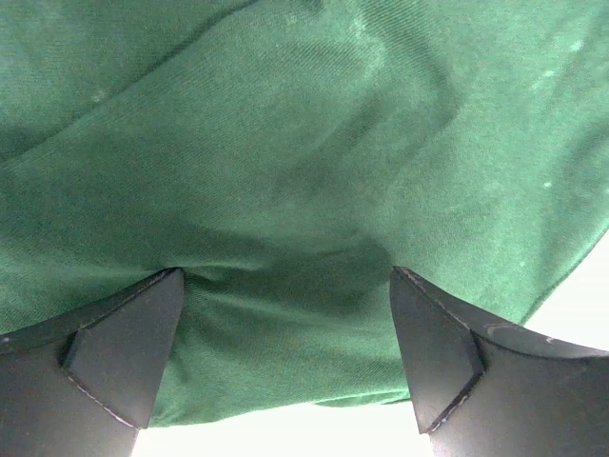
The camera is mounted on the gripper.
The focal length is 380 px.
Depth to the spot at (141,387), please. Around 11.3 cm
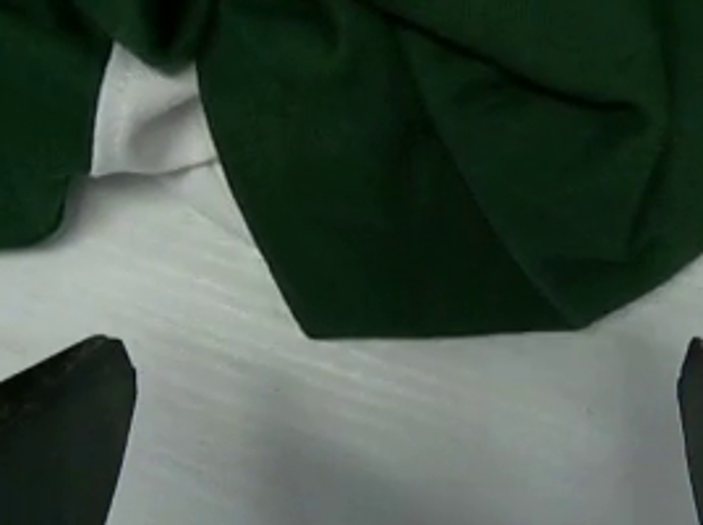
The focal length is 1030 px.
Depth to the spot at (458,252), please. Around 17.6 cm
